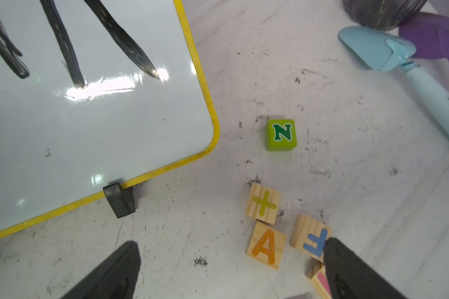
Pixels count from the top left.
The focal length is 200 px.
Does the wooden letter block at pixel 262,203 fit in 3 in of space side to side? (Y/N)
Y

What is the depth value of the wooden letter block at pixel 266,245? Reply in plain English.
7 in.

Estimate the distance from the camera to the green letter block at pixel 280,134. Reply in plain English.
8 in.

